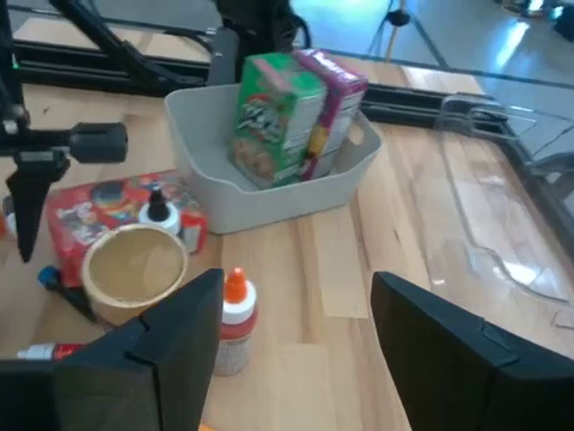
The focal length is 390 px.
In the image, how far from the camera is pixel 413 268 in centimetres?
39.8

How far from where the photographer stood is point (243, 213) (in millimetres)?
370

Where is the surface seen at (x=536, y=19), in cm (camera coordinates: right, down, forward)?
(230.9, -181.3, 368.6)

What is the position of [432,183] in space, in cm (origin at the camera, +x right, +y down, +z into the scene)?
(18.1, -4.0, 49.4)

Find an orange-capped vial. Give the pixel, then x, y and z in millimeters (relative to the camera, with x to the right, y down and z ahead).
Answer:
[234,304], at (-31, 53, 229)

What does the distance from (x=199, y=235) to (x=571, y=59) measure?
385.9 cm

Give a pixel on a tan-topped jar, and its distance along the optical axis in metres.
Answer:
(135, 266), 0.224 metres

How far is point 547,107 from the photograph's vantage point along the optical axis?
2.555 meters

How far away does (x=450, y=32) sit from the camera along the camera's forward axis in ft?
10.335

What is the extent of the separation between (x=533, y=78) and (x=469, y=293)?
3080mm

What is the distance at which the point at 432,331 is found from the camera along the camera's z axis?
7.5cm

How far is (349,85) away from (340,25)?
2.799 meters

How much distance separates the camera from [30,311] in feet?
0.970

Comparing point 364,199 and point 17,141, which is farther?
point 364,199

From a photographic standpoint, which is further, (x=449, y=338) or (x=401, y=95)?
(x=401, y=95)

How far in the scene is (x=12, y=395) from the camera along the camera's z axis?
33 millimetres

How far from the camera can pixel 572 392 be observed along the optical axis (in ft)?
0.151

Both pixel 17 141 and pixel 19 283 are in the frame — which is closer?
pixel 17 141

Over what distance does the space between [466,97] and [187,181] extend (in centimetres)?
47.4
